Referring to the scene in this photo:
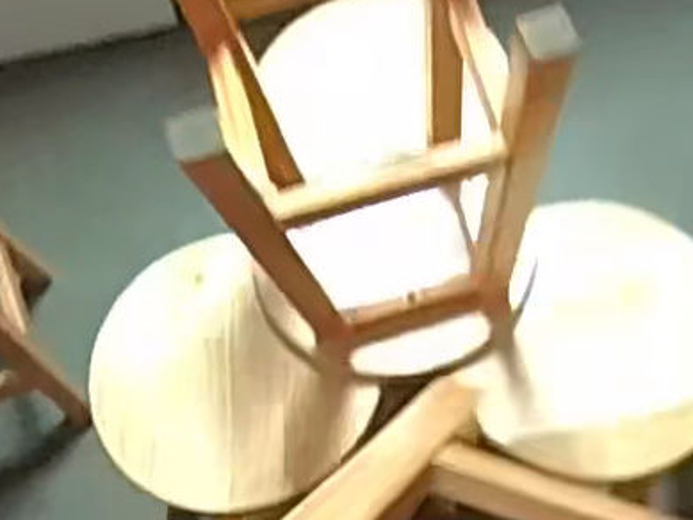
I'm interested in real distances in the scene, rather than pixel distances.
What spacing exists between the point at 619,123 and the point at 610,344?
0.817m

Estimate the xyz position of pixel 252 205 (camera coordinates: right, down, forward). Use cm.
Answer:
(-6.3, -3.7, 78.3)

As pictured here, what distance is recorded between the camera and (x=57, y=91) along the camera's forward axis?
1.999 meters

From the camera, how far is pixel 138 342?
1104mm

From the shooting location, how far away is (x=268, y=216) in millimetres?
799

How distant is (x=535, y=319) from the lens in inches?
43.44

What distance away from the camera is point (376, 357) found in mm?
1077

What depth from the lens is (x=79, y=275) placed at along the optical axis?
2.090 metres

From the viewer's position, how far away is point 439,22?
0.971 meters

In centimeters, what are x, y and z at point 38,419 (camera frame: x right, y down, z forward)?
(-40.3, 20.9, 153.0)

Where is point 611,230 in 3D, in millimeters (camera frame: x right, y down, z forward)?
(256, -29, 1093)

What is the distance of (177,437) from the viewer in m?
1.075

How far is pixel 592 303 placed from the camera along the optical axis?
43.25 inches
